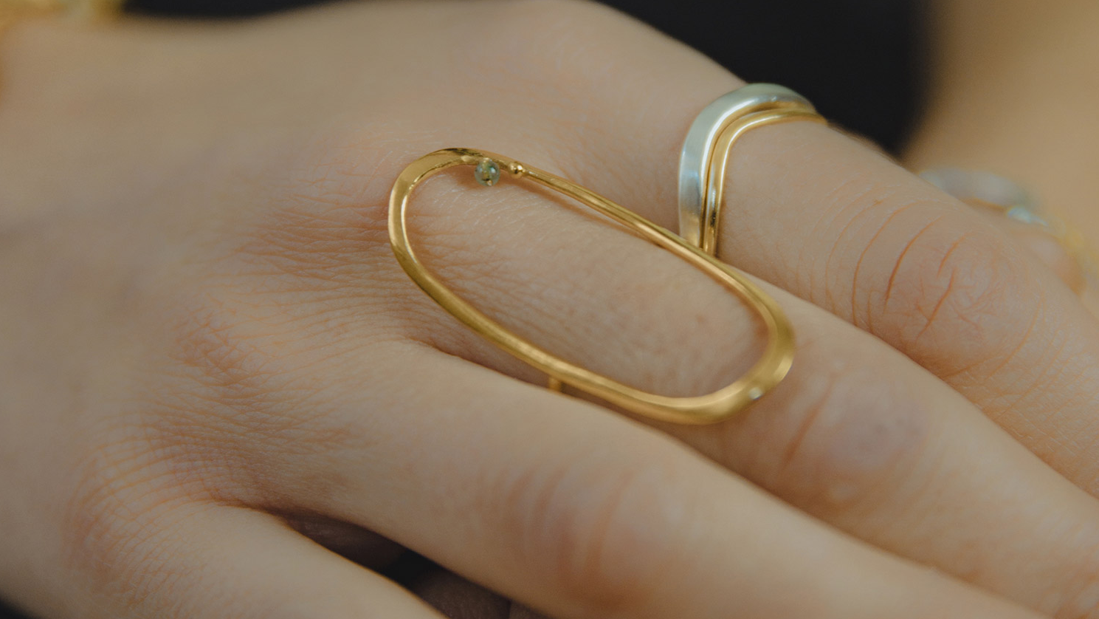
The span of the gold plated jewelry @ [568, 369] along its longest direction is 4.2 centimetres.
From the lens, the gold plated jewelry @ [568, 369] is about 16.4 centimetres away.
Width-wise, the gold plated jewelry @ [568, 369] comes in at 1.9 centimetres.
